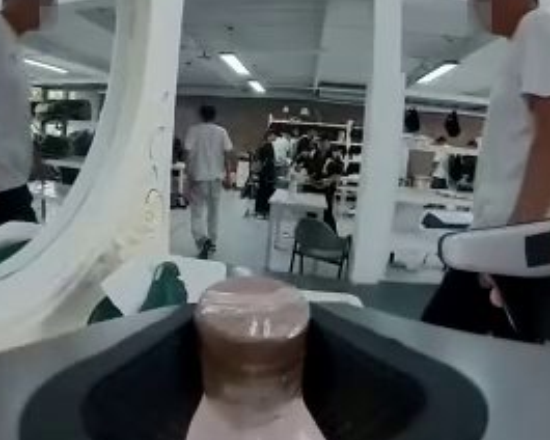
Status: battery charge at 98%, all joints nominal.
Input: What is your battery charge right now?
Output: My battery charge is at 98%.
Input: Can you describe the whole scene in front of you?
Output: I'm looking into a large indoor workspace with ceiling lights, tables, a chair and crowded shelves along the back. One person is walking away from me, others are gathered further back, and someone in a pale top stands close by on the right. A shiny brownish object sits in the foreground between dark, curved surfaces.
Input: Depth of the brown cap @ (254, 343) from the viewer? Reply in plain English.
Output: 0.1 m from the camera.
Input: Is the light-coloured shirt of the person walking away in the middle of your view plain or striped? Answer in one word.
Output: Plain
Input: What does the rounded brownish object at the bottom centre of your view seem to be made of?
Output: Shiny, translucent plastic
